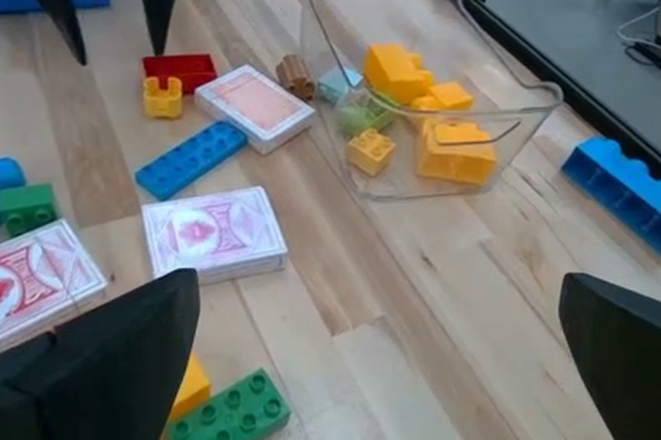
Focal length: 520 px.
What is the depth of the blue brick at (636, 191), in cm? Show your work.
True size ≈ 4.7 cm
Endpoints: (616, 215), (649, 177)
Size in pixels = √((649 − 616)² + (215 − 177)²) = 50 px
Distance = focal length × true size ÷ size in pixels = 520 × 4.7 ÷ 50 = 48.9 cm
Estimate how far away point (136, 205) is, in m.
0.394
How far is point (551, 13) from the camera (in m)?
2.898
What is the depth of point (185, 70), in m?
0.491
